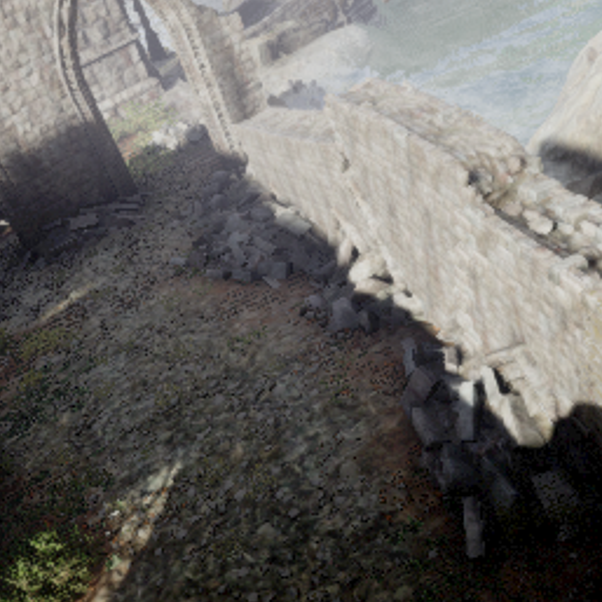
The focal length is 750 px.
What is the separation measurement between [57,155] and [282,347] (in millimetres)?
10710

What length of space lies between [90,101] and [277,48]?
46.6ft

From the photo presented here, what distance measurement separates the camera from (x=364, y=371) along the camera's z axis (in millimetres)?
10611

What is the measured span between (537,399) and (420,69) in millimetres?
24417

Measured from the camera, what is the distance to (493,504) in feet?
25.1

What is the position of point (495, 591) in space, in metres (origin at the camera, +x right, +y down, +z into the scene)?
(1.85, 2.77, 6.89)

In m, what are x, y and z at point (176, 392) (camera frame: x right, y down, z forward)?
(-2.00, 1.50, 11.83)

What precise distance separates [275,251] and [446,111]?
5653 millimetres

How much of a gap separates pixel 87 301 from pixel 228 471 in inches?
303

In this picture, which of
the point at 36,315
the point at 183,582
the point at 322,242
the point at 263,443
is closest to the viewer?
the point at 183,582

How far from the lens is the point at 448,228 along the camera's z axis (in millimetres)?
9355

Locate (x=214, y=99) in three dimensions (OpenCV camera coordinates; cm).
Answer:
(-235, -515, 2094)

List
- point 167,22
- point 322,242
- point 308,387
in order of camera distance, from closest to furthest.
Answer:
1. point 308,387
2. point 322,242
3. point 167,22

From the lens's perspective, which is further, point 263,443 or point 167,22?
point 167,22

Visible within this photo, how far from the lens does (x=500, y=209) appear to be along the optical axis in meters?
7.95

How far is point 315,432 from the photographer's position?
9829 millimetres

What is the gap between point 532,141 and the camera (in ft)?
60.8

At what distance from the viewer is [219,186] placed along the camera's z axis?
19.2m

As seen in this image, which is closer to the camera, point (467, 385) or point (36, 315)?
point (467, 385)

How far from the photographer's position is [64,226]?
19.9 metres

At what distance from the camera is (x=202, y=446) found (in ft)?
34.2

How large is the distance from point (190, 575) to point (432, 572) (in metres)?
2.87
